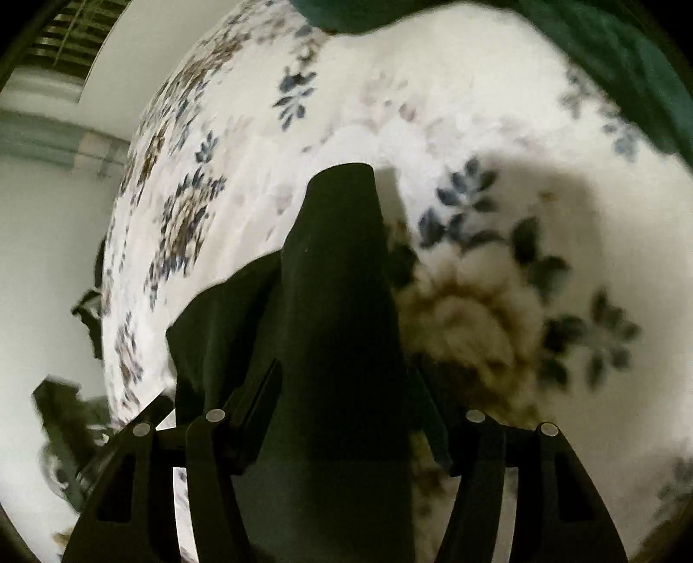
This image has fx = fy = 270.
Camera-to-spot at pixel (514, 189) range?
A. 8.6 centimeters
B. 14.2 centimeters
B
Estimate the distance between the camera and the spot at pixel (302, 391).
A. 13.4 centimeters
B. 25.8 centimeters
A
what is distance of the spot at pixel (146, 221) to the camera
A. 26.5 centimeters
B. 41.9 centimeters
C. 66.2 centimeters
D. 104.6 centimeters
B
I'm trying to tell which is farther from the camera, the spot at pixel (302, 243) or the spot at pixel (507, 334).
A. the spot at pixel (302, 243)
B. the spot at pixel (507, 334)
A
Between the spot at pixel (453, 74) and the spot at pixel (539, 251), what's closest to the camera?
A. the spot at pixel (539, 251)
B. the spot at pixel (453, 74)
A
